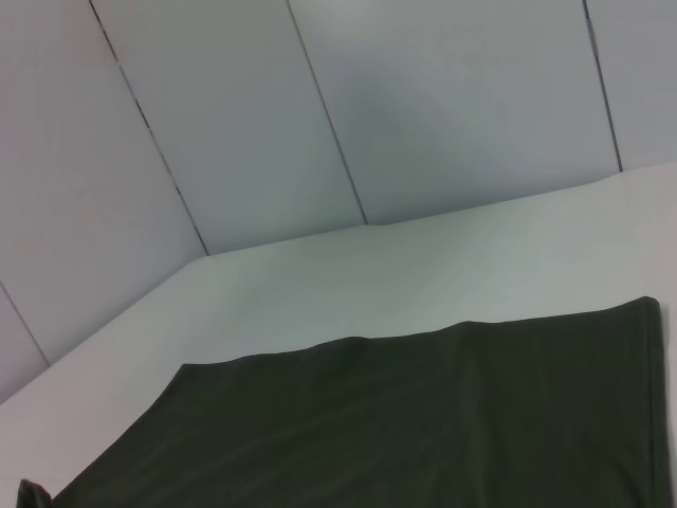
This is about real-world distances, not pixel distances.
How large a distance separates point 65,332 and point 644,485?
87.8cm

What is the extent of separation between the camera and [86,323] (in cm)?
104.0

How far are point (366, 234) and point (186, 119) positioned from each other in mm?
392

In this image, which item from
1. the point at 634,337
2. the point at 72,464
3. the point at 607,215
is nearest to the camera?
the point at 634,337

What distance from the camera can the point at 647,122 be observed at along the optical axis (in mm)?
840

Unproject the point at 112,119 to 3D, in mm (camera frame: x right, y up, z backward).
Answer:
(-404, 239, -1125)

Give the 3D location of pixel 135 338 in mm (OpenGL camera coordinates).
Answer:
(-309, -121, -954)

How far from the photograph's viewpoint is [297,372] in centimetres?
66.9

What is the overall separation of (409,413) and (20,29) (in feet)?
2.881

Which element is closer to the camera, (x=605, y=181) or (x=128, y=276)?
(x=605, y=181)

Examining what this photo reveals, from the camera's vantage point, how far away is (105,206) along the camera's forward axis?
3.585 feet

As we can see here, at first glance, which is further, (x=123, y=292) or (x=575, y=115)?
(x=123, y=292)

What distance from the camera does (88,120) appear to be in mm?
1084

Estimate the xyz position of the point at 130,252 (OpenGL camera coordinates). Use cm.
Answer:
(-37.4, 0.7, -112.6)

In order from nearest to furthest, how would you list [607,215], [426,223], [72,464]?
[72,464]
[607,215]
[426,223]

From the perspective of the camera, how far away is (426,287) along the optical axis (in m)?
0.754

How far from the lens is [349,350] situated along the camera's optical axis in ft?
2.199

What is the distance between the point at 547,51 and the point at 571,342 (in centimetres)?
46.7

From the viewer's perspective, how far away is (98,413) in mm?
753

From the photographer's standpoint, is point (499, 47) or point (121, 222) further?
point (121, 222)

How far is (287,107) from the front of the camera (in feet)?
3.427

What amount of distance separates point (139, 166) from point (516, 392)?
2.846ft

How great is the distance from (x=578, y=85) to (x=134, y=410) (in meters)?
0.687
